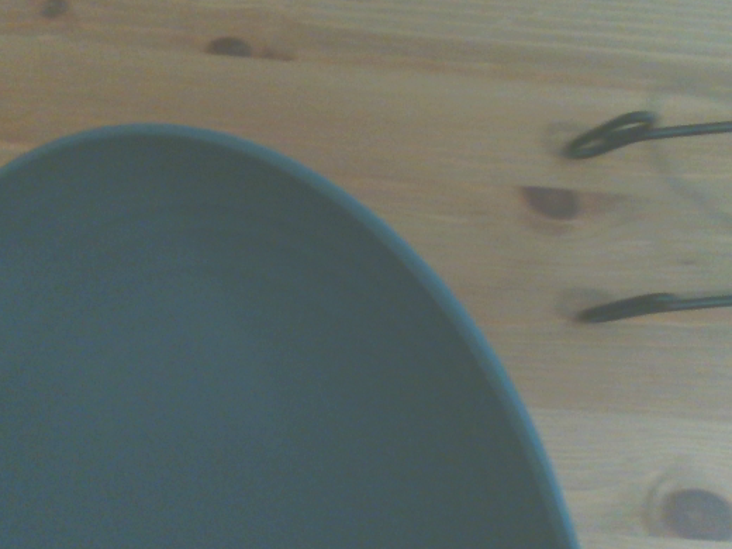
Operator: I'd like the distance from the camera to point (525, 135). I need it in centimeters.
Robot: 36.1 centimeters
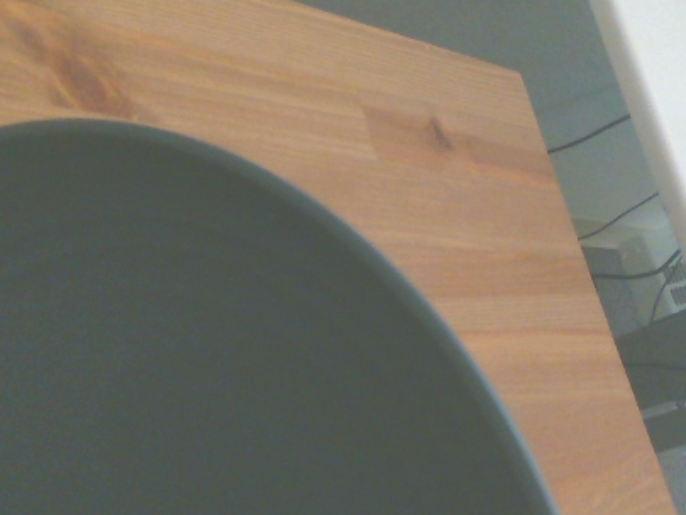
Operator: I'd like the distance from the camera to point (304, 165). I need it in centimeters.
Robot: 48.4 centimeters
